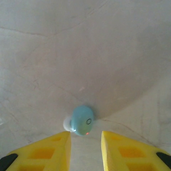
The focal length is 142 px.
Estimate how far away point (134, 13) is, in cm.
7.6
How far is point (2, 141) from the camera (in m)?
0.173
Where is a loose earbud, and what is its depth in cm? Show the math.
Position in the image: (82, 120)
Endpoints: (74, 133), (85, 105)
Span in pixels = sqrt((85 - 74)^2 + (133 - 105)^2) = 30 px
Physical span: about 2.1 cm
Distance = focal length * physical span / span in pixels = 142 * 2.1 / 30 = 9.9 cm
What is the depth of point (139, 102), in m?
0.087
